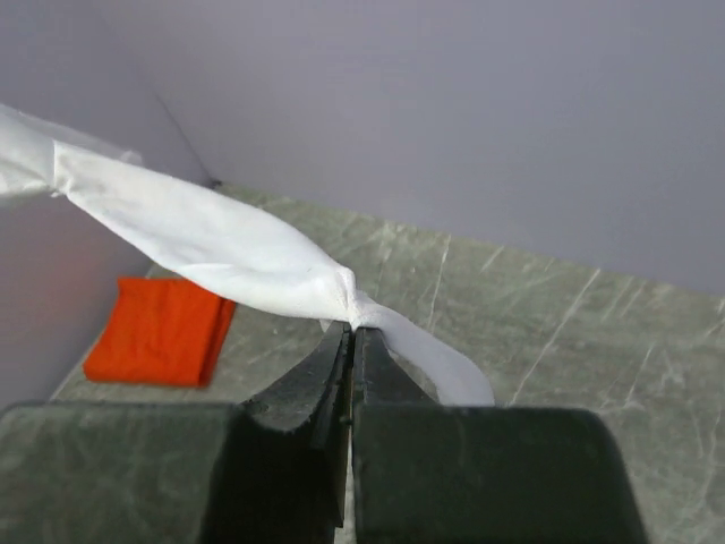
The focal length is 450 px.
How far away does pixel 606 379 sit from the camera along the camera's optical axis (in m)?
0.591

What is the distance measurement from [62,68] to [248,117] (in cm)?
29.4

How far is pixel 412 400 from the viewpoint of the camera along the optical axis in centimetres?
7.8

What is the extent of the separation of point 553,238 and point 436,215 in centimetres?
19.2

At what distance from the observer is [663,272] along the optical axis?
2.095 feet

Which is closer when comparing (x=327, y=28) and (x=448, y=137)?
(x=327, y=28)

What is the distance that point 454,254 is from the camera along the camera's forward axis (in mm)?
755

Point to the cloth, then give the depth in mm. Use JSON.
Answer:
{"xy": [216, 243], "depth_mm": 193}

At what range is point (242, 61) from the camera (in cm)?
66.9

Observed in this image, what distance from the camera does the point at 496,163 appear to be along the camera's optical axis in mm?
612

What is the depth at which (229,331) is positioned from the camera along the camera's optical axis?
76.7 centimetres

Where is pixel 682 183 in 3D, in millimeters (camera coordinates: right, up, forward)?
(360, 101, 510)

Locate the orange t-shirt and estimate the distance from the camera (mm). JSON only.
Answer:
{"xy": [160, 331], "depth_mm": 762}

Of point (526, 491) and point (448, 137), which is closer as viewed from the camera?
point (526, 491)

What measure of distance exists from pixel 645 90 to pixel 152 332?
2.573ft

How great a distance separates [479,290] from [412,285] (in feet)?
0.356

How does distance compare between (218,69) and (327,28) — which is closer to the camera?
(327,28)

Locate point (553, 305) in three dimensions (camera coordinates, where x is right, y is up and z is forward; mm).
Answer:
(273, -53, 666)

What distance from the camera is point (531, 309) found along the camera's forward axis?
670 mm
